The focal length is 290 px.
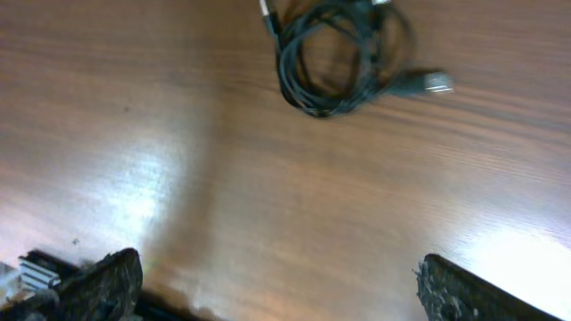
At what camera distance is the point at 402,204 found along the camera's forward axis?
0.861 ft

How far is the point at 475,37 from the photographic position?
0.210 m

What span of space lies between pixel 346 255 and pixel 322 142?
0.120 metres

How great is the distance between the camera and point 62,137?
1.275 feet

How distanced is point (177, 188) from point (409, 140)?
259mm

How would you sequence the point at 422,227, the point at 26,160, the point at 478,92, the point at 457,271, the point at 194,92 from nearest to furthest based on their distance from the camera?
1. the point at 457,271
2. the point at 478,92
3. the point at 422,227
4. the point at 194,92
5. the point at 26,160

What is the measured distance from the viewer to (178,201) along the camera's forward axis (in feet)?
1.150

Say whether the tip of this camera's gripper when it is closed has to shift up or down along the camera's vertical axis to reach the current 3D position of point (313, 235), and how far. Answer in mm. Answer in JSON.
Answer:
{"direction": "down", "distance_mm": 44}

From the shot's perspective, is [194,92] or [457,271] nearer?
[457,271]

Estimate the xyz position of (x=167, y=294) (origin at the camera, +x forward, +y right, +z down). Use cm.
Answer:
(40.7, -16.4, 19.1)

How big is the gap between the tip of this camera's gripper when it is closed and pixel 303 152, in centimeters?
19.1

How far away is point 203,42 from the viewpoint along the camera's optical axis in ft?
0.923

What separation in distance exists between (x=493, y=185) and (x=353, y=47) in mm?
160

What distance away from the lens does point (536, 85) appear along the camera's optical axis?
8.10 inches

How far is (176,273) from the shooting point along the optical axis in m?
0.388

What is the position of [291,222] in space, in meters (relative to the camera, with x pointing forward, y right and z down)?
(0.306, 0.009, 0.066)

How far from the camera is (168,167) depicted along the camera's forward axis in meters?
0.341

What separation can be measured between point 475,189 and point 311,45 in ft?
0.599

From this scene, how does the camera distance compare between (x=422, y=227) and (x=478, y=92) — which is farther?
(x=422, y=227)

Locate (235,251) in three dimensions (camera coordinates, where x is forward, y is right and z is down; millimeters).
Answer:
(343, -57, 108)

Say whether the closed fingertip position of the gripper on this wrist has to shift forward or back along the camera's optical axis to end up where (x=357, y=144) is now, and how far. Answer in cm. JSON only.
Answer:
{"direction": "forward", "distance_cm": 16.6}

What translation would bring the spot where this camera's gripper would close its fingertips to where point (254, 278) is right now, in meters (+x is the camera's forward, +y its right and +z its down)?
(0.250, -0.034, 0.107)

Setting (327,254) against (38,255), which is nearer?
(327,254)

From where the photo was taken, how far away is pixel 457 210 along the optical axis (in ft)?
0.813

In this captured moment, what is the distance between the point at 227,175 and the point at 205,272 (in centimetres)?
14.3

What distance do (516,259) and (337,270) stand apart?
156mm

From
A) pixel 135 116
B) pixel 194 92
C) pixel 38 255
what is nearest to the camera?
pixel 194 92
